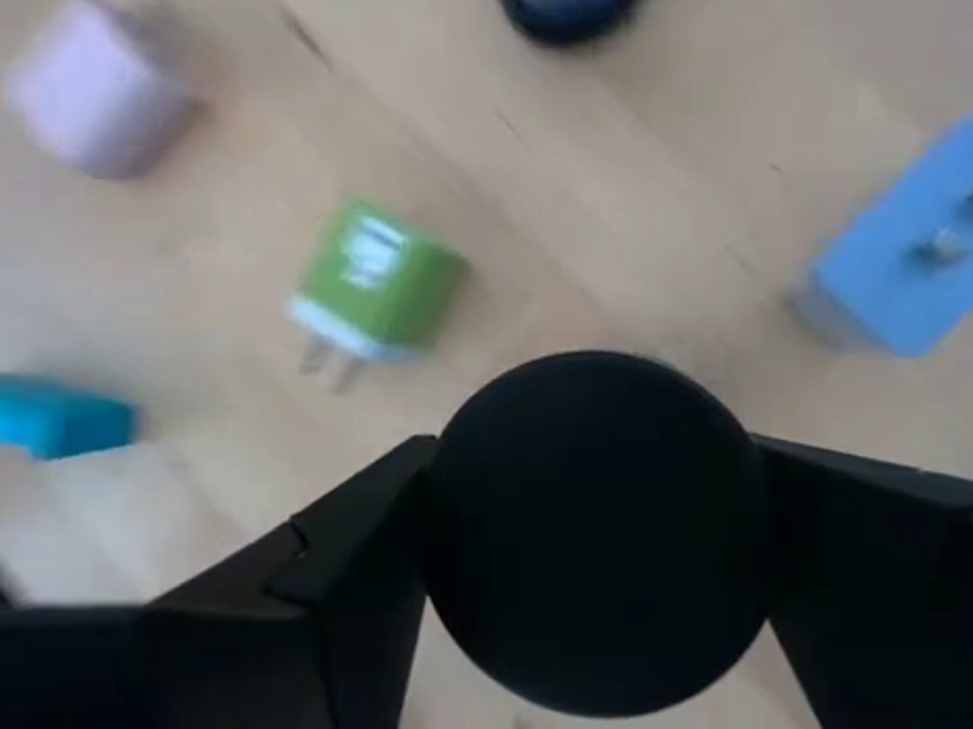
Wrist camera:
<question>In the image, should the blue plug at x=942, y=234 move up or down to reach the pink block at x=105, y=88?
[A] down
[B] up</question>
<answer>[B]</answer>
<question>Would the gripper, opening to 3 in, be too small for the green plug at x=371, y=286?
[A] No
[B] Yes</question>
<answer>[A]</answer>
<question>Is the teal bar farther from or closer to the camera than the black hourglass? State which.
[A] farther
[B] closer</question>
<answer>[A]</answer>
